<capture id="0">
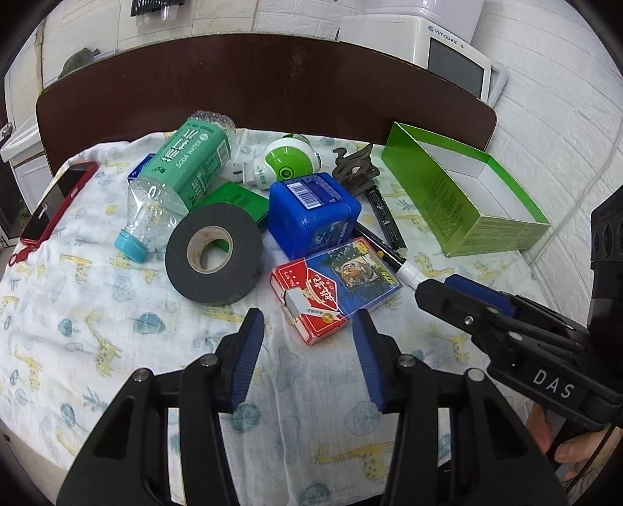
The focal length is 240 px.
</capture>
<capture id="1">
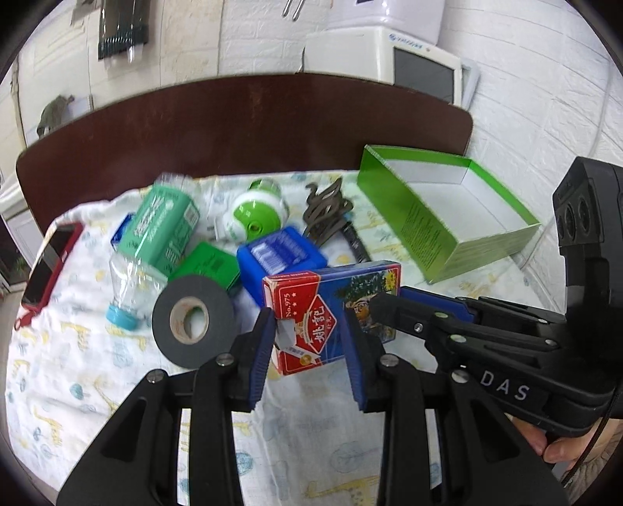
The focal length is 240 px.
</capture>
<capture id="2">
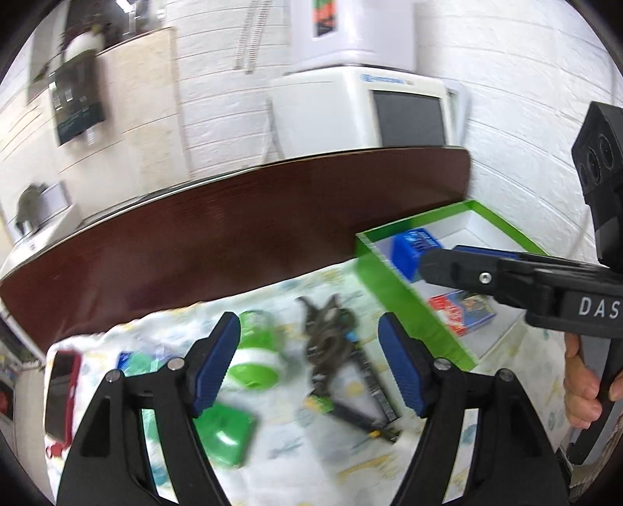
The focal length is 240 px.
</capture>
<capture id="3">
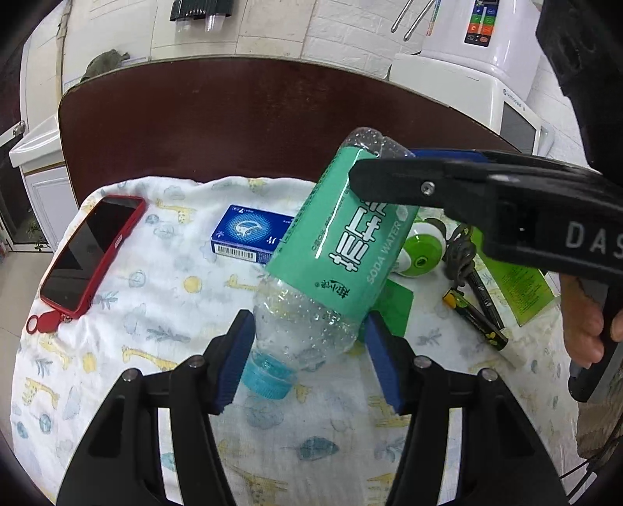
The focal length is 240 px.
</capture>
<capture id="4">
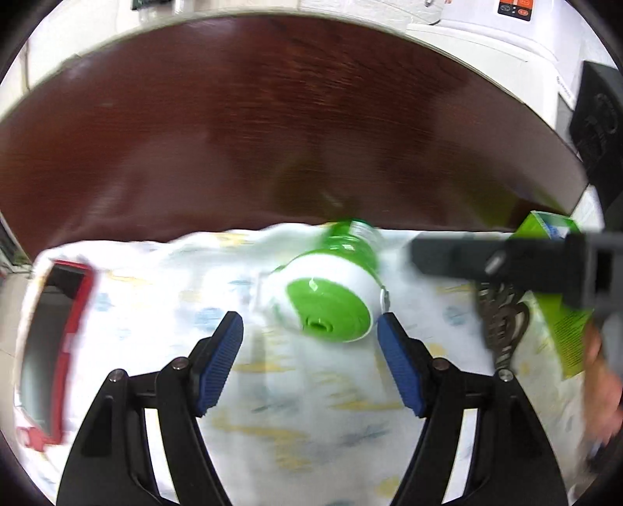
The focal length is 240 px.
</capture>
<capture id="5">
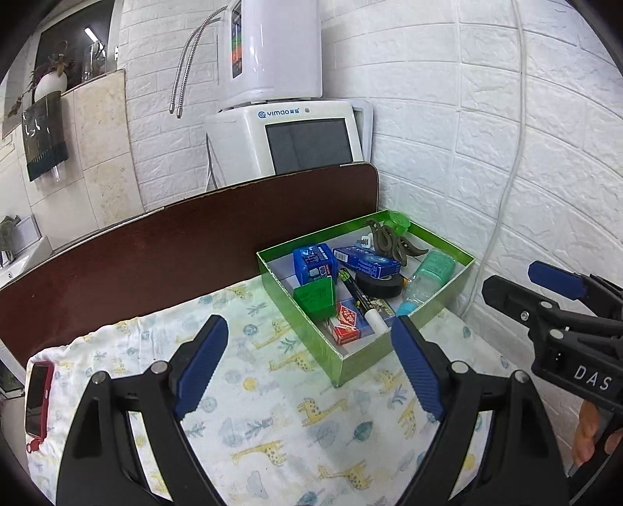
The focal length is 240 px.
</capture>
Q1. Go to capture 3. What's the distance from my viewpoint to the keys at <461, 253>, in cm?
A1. 23.6 centimetres

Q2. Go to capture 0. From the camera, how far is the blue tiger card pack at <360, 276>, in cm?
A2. 18.2 centimetres

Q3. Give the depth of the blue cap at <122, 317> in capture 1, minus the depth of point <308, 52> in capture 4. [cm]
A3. 6.8 centimetres

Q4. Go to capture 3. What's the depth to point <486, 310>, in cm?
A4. 21.6 centimetres

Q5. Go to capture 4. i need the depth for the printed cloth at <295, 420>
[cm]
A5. 11.5 centimetres

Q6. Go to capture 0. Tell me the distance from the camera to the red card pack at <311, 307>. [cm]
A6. 15.8 centimetres

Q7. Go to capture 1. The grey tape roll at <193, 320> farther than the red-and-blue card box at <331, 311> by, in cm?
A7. 5.2 centimetres

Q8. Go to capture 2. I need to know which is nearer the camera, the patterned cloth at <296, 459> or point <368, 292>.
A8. the patterned cloth at <296, 459>

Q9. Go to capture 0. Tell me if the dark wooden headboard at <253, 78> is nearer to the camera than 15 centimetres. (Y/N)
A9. N

